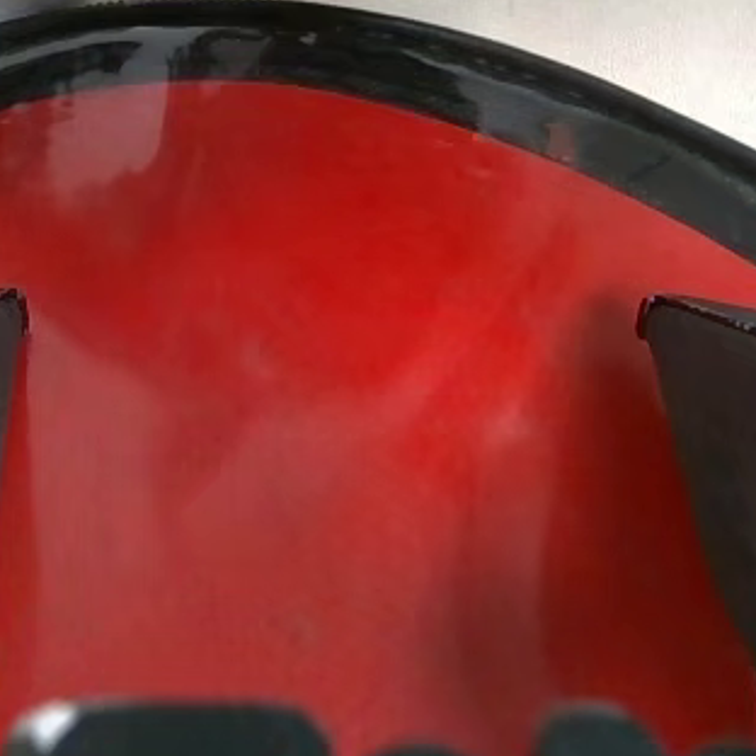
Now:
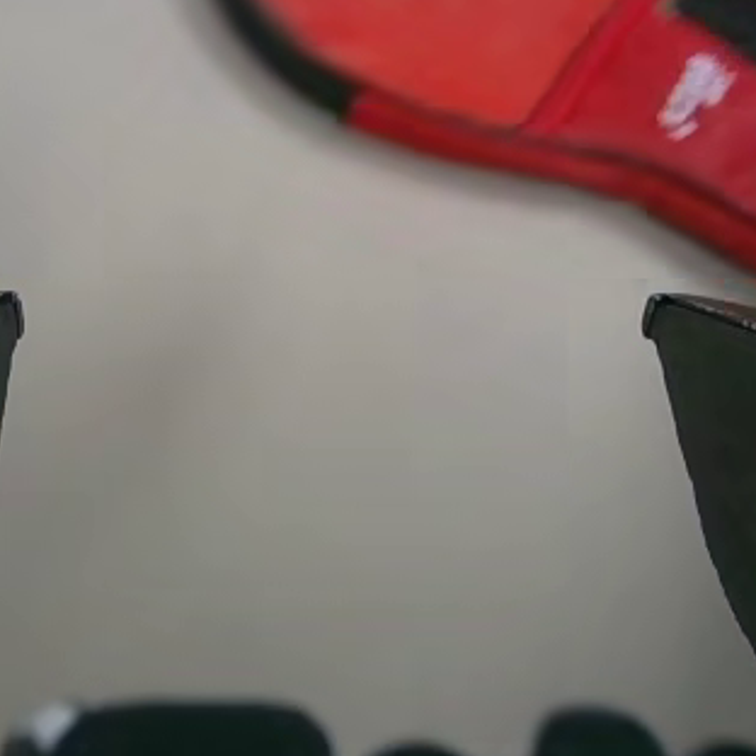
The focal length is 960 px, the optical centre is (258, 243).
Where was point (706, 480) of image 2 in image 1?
on the gripper
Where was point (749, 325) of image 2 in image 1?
on the gripper
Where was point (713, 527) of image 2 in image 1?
on the gripper
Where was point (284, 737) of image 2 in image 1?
on the gripper
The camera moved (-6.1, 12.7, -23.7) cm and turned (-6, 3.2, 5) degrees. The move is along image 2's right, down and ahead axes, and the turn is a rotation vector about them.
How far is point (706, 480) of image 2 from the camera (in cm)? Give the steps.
Same point in image 1: it moves with the camera, so can't triangulate
Depth ≈ 9.1 cm
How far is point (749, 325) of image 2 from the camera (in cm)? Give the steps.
Same point in image 1: it moves with the camera, so can't triangulate
Depth ≈ 8.4 cm
